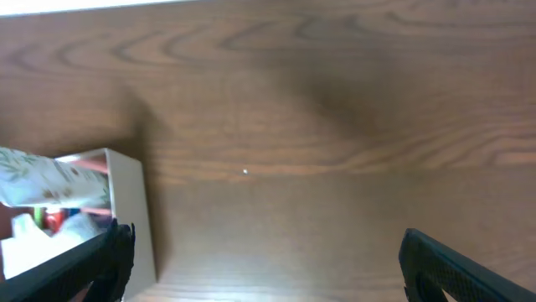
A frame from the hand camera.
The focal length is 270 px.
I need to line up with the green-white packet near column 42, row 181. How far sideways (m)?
Looks like 0.229 m left.
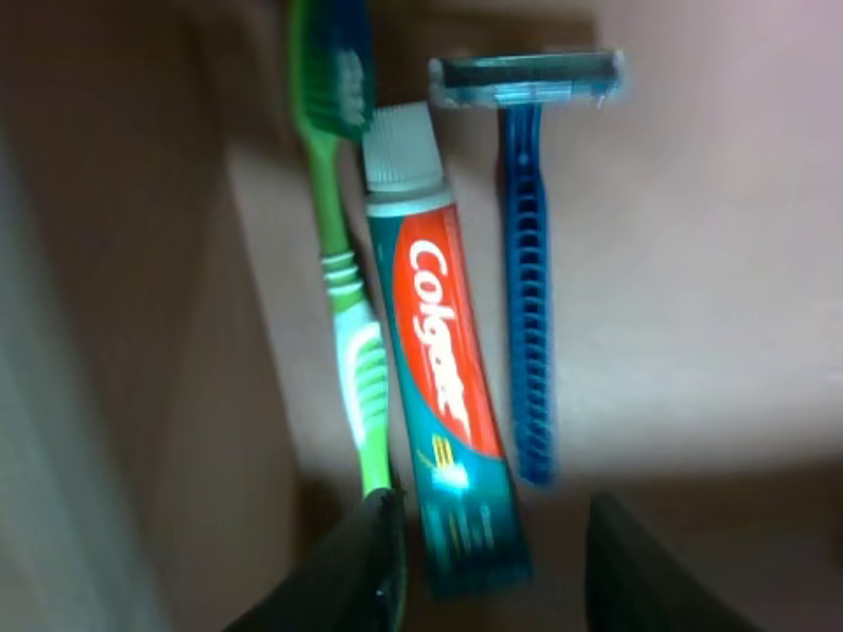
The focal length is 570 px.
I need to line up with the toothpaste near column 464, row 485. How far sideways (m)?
Looks like 0.004 m left.
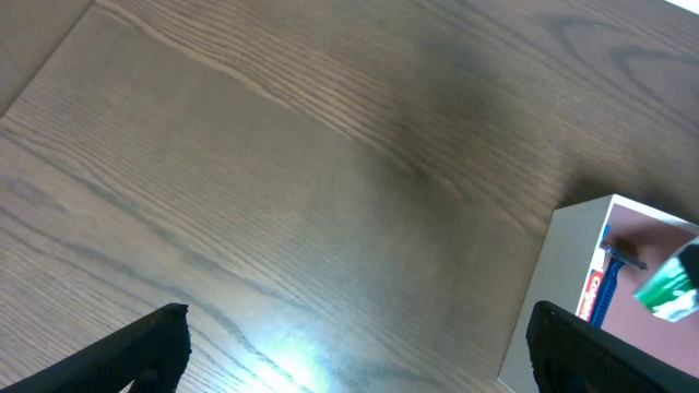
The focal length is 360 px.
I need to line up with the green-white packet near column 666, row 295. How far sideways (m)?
Looks like 0.252 m right.
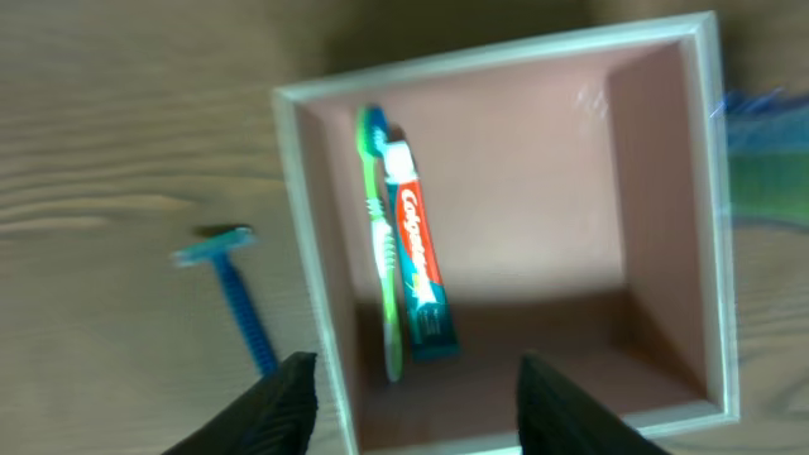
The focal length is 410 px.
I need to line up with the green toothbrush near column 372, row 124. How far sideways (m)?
Looks like 0.021 m left.
